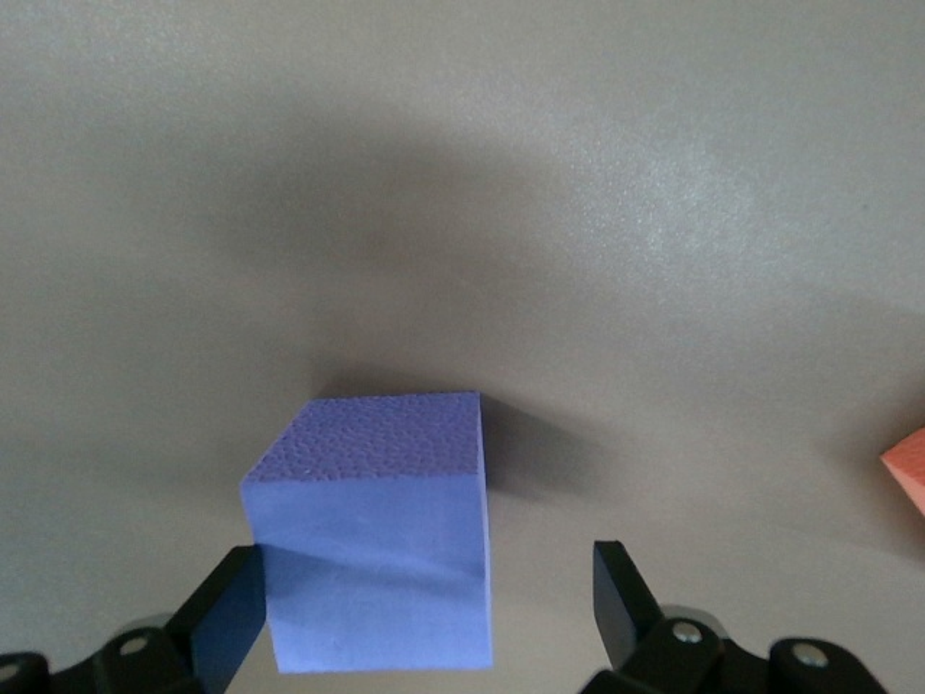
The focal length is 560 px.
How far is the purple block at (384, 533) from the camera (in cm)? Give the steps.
True size: about 5.9 cm
Endpoints: (256, 540), (486, 529)
Size in pixels = sqrt((486 - 256)^2 + (540 - 529)^2) = 230 px
Distance from the camera = focal length * true size / size in pixels = 560 * 5.9 / 230 = 14.4 cm
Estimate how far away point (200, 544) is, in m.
0.21
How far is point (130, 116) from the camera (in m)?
0.17
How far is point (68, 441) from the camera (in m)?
0.20
